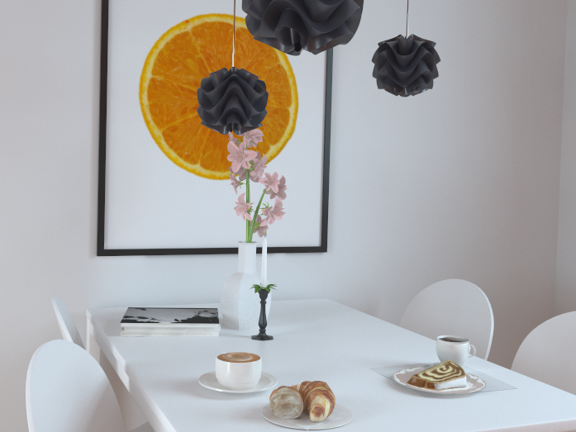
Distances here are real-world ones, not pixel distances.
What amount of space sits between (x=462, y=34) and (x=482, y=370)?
59.6 inches

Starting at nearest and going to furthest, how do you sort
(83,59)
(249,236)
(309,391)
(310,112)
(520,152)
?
(309,391)
(249,236)
(83,59)
(310,112)
(520,152)

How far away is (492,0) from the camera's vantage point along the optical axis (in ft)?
9.25

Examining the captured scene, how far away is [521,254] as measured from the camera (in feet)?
9.70

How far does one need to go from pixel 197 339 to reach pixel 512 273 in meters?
1.53

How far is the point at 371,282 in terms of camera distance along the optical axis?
269cm

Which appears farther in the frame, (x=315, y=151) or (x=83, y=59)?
(x=315, y=151)

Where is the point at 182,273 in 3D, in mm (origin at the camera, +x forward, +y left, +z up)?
(2410, 349, -190)

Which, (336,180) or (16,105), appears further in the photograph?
(336,180)

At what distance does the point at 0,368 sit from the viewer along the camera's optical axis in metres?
2.21

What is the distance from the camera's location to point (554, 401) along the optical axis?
1487mm

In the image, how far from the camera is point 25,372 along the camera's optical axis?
7.34ft

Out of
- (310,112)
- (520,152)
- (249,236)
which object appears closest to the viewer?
(249,236)

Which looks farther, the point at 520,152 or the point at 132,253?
the point at 520,152

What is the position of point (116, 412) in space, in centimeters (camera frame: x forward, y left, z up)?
(162, 38, -43)

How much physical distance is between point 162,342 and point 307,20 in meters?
0.87

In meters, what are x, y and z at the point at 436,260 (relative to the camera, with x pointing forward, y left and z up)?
(2.80, -0.56, -0.17)

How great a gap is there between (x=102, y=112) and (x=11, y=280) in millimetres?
582

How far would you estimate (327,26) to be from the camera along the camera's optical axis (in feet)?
5.59

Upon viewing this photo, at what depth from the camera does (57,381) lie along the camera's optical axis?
55.7 inches

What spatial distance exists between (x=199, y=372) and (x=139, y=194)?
2.88 ft

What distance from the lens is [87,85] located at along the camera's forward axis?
2.25m

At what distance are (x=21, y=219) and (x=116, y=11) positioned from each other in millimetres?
707
